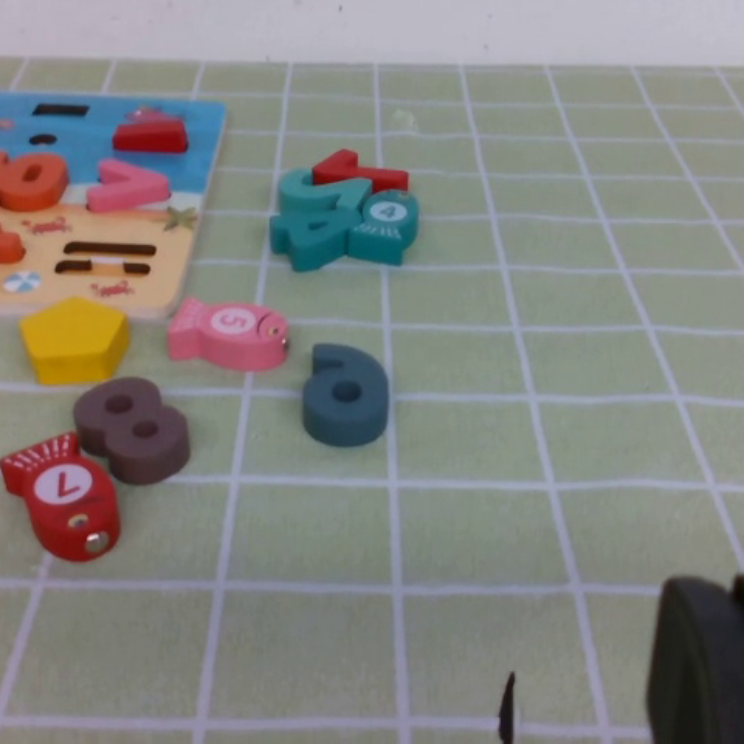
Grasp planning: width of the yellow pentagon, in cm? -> 4 centimeters
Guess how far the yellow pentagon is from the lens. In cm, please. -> 38 centimeters
